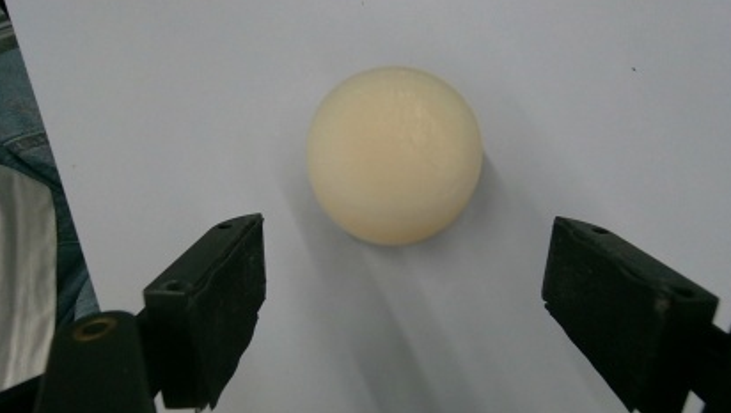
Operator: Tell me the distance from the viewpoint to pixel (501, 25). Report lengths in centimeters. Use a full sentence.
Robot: Relative to the camera, pixel (501, 25) sits at a depth of 19.2 centimeters.
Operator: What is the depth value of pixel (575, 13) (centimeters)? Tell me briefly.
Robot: Pixel (575, 13) appears at a camera distance of 19.4 centimeters.
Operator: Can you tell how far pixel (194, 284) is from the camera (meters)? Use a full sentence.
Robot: Seen from the camera, pixel (194, 284) lies at a depth of 0.065 meters.
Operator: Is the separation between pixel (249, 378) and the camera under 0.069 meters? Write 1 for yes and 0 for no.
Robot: 0
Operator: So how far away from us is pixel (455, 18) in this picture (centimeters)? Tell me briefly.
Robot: Pixel (455, 18) appears at a camera distance of 19.4 centimeters.
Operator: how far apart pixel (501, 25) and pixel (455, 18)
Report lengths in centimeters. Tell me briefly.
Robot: The distance of pixel (501, 25) from pixel (455, 18) is about 2.3 centimeters.
